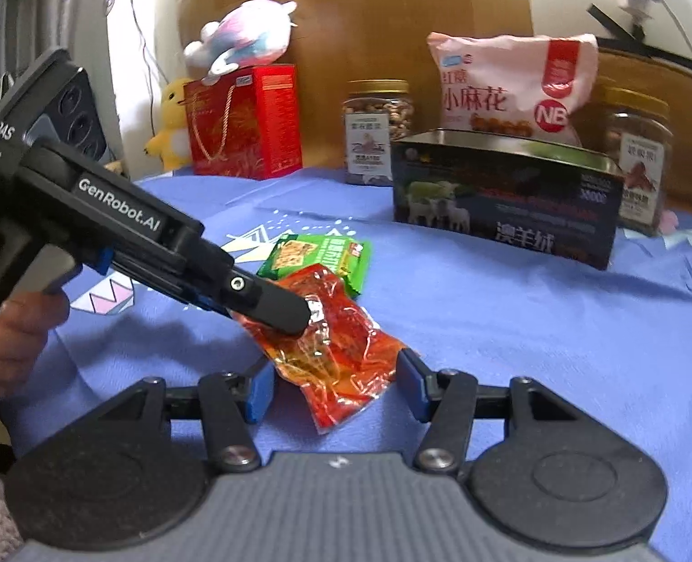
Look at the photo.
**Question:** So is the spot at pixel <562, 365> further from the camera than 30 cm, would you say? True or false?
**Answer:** False.

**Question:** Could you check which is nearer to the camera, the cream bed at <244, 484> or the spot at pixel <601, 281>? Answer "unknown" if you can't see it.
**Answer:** unknown

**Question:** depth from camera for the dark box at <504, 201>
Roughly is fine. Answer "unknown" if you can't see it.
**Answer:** 24 cm.

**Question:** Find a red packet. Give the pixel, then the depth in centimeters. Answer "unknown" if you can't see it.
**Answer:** <332, 346>, 14 cm

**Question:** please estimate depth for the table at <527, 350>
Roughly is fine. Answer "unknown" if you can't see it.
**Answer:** 16 cm.

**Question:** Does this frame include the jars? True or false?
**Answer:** True.

